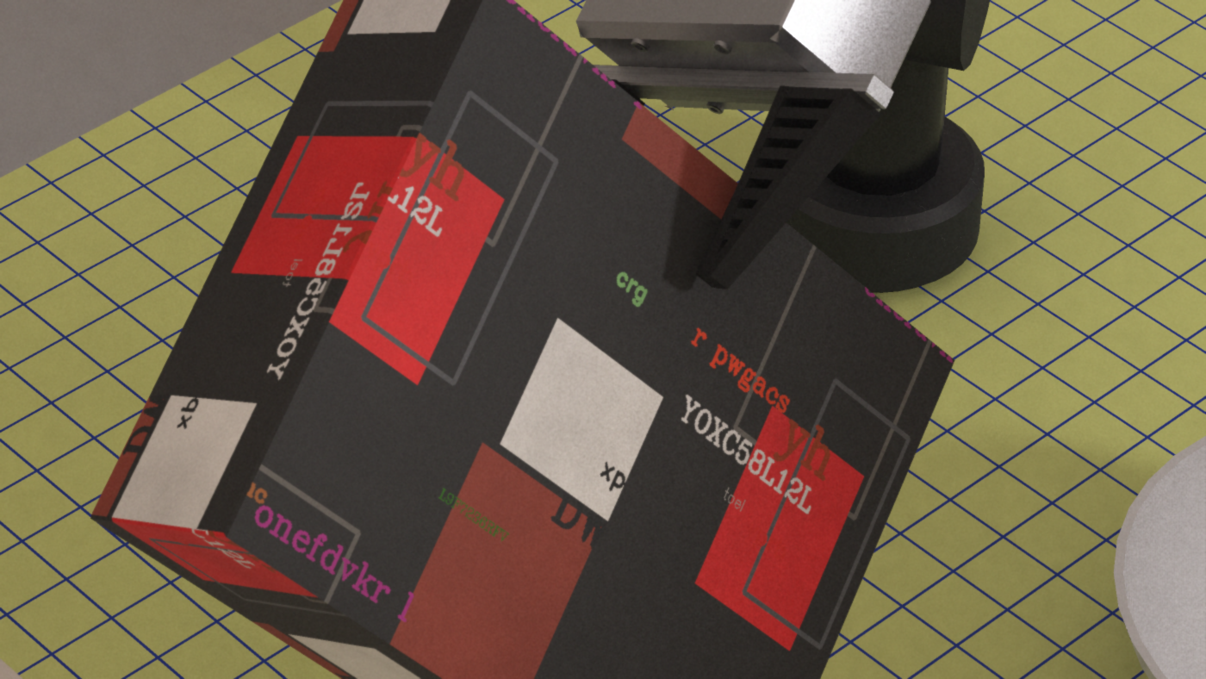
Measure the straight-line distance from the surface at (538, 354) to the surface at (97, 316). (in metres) About 0.44 m apart.
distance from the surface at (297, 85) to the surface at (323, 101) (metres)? 0.50 m
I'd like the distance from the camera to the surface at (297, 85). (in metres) I'd say 1.51 m.
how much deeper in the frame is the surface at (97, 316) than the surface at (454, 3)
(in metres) Approximately 0.42 m.
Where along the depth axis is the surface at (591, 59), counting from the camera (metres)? Maybe 1.52 m.
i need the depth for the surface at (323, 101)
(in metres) 1.01 m from the camera.
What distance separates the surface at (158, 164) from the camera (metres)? 1.47 m from the camera.
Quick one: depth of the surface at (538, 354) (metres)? It's 1.00 m away.
